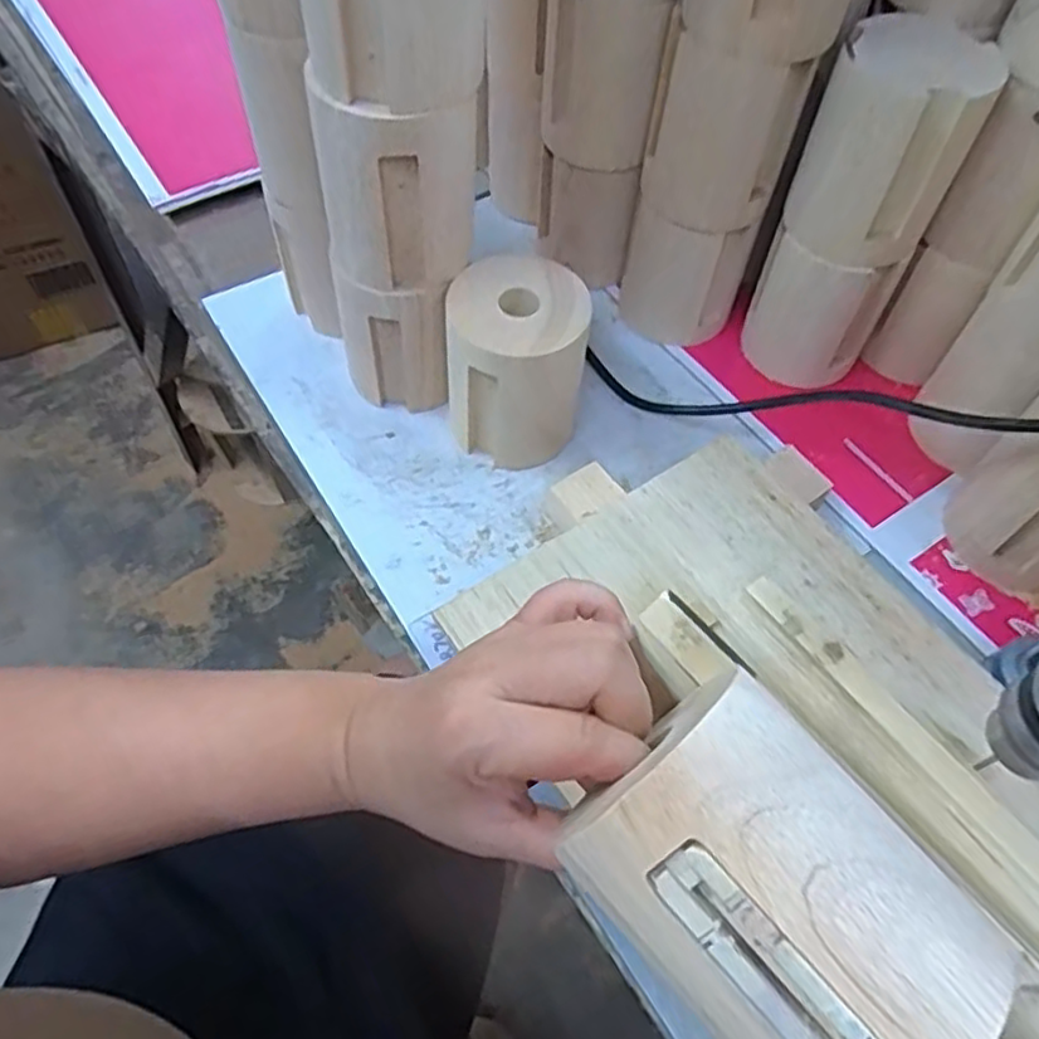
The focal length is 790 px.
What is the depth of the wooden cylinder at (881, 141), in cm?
43.5
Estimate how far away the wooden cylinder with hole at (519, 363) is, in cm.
47.7
